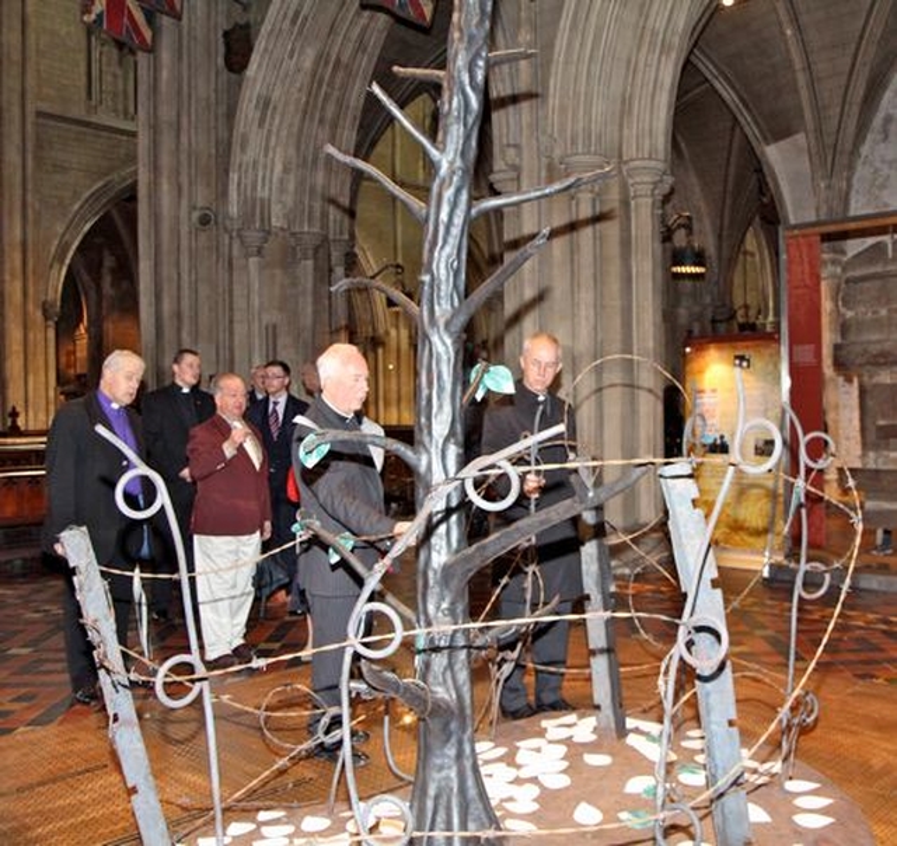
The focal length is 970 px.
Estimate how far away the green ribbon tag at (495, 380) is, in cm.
199.3
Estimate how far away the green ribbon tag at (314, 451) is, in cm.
181.2
